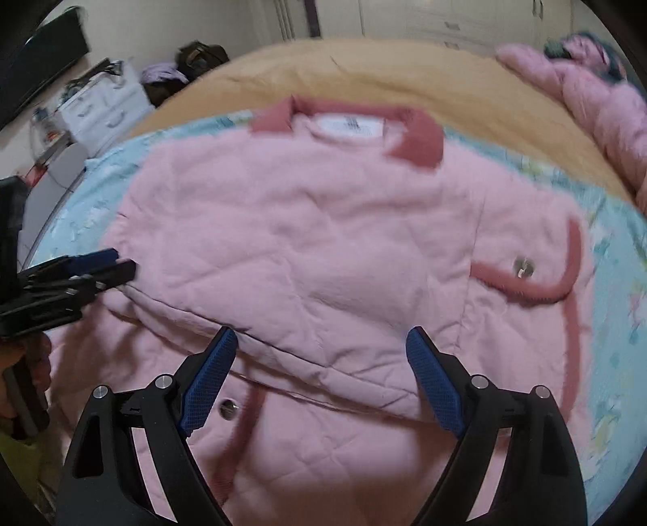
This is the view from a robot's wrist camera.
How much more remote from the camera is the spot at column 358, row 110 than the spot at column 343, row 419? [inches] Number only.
6.6
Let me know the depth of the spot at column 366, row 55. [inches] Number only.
24.0
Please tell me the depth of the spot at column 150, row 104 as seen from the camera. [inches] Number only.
40.5
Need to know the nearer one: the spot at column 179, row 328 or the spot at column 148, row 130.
spot at column 179, row 328
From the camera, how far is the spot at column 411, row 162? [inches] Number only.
8.2
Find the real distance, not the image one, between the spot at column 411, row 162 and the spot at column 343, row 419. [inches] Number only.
8.5
